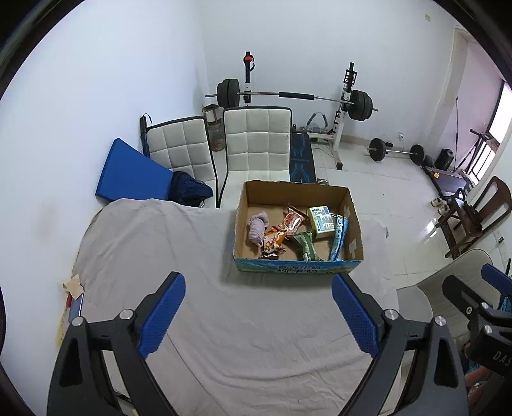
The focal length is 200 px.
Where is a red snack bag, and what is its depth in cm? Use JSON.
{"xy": [293, 220], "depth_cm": 57.4}
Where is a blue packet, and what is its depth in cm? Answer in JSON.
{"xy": [339, 237], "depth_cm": 50.9}
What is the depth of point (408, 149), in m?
2.019
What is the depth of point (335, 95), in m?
1.679
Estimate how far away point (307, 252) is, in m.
0.493
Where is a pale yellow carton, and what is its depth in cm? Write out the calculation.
Location: (321, 220)
Opposite edges: (316, 206), (327, 236)
Apparent span = √((327 - 316)² + (236 - 206)²) = 32 px
Physical span ≈ 9.4 cm
Distance from the camera = focal length × physical span / apparent span = 200 × 9.4 / 32 = 58.8 cm
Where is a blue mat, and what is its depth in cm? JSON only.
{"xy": [131, 175], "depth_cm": 76.0}
